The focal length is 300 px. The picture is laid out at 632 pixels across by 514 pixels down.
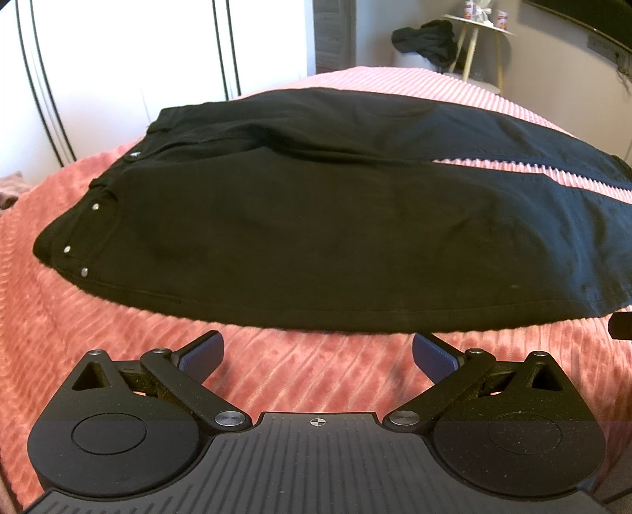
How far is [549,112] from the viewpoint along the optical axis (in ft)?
4.049

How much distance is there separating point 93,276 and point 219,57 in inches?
48.68

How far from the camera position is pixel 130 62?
2.542 ft

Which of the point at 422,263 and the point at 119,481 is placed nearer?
the point at 119,481

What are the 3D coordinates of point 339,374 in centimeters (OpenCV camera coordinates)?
(1.4, 7.3, 19.6)

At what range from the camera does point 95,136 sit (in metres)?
0.862

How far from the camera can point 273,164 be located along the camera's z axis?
0.325m

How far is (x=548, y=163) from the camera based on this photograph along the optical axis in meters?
0.345

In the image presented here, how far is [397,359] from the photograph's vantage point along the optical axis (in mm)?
202

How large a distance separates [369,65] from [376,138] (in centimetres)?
238.6

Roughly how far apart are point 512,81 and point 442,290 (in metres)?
1.990

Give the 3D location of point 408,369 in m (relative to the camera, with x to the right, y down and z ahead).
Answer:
(0.063, 0.072, 0.196)

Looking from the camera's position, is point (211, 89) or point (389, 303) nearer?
point (389, 303)

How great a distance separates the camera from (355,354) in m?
0.205

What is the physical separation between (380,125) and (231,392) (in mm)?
349

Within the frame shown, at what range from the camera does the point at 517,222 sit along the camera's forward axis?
0.886 ft

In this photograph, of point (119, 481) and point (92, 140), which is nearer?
point (119, 481)

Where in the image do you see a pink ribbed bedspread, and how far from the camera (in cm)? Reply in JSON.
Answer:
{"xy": [300, 367], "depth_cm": 19.9}

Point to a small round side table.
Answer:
[478,23]
